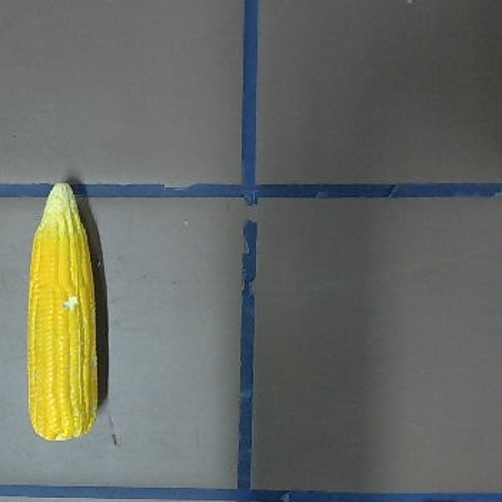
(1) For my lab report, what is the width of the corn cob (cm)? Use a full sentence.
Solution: The width across the corn cob works out to 4.8 cm.
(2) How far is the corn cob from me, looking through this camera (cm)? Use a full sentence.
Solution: The camera is separated from the corn cob by 47.2 cm.
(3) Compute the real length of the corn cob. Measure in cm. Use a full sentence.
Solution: Based on the photo, the length of the corn cob is estimated at 18.7 cm.
